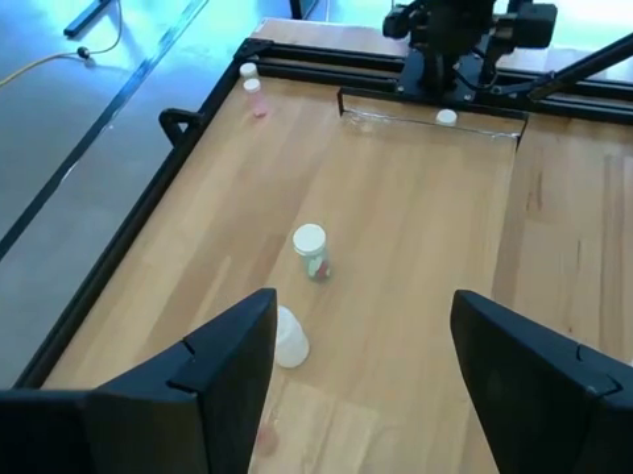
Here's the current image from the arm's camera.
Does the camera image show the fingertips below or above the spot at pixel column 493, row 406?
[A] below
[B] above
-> [B]
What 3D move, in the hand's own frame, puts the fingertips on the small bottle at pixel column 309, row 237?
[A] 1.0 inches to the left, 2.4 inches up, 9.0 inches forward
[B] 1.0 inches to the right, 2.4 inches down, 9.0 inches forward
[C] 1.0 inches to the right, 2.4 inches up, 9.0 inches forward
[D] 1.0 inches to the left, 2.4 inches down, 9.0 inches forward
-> [D]
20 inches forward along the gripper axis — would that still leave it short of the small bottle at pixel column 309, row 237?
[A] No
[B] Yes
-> [A]
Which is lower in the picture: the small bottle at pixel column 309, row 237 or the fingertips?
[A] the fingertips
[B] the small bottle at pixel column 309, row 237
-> [A]
